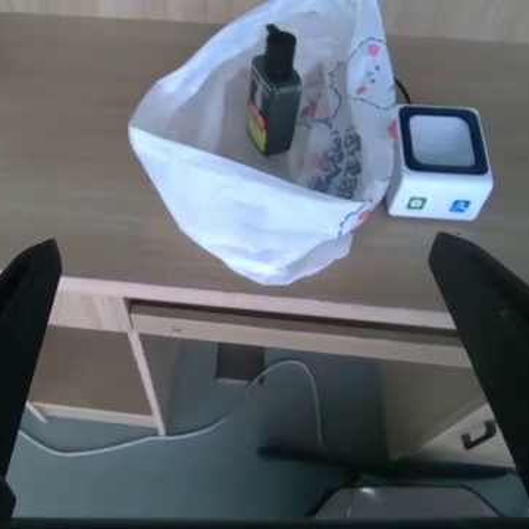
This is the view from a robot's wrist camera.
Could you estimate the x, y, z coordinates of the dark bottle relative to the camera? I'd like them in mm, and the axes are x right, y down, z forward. [84, -203, 505]
